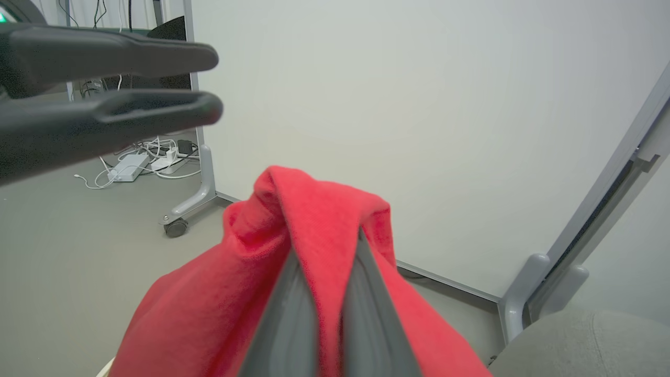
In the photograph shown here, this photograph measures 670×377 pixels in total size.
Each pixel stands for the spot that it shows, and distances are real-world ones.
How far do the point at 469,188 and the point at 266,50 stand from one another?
1.851 ft

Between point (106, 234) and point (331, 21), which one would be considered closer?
point (331, 21)

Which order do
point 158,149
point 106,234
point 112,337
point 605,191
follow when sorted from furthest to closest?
1. point 158,149
2. point 106,234
3. point 112,337
4. point 605,191

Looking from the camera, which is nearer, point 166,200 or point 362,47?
point 362,47

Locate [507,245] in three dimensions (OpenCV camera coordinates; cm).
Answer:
(39.5, 13.5, 57.2)

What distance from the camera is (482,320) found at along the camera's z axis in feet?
2.180

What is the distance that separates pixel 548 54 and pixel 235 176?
81.6 centimetres

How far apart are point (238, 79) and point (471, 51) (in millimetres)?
544

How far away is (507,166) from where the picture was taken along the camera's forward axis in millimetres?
506

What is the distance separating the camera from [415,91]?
0.516 m

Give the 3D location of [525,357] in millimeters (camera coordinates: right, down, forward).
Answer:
(272, 244, 348)

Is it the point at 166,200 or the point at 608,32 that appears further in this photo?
the point at 166,200

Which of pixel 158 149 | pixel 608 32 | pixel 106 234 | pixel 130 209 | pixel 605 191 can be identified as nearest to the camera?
pixel 608 32

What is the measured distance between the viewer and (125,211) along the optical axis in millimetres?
866

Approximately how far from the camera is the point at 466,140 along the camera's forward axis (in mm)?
516

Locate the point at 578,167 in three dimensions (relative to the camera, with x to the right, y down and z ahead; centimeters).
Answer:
(45.5, -3.5, 45.9)

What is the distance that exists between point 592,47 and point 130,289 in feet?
3.489

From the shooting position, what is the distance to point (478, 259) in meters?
0.615

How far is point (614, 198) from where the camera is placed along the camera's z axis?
456 mm

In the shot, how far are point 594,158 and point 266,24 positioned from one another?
71.7cm

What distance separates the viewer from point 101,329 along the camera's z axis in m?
0.528

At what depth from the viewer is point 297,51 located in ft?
1.888

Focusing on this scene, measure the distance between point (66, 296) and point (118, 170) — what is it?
621mm
